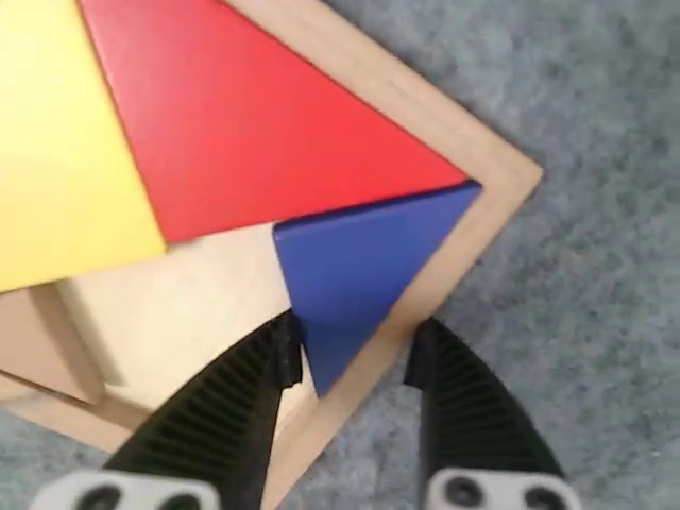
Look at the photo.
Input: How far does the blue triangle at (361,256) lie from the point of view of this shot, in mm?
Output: 116 millimetres
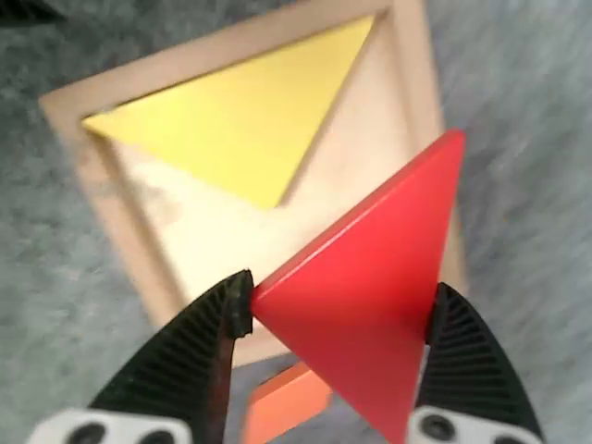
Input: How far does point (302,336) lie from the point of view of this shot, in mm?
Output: 115 millimetres
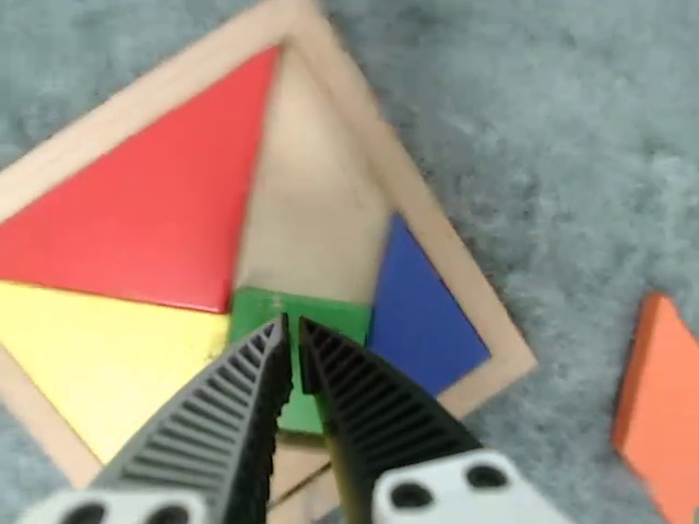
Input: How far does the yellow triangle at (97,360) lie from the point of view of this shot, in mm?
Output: 126 millimetres
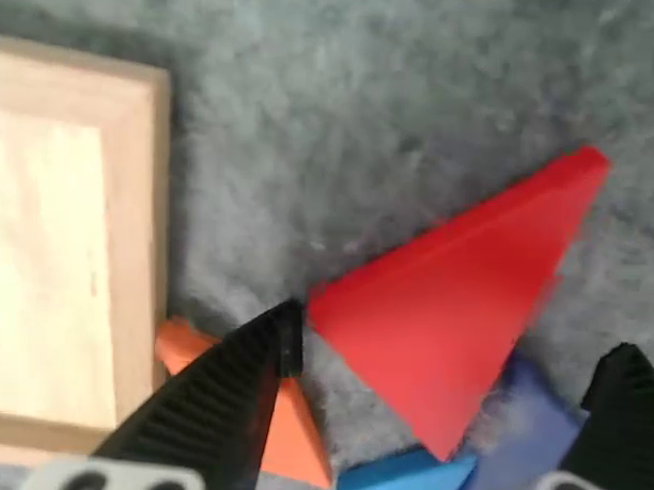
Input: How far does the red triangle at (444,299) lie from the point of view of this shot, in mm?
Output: 106 millimetres
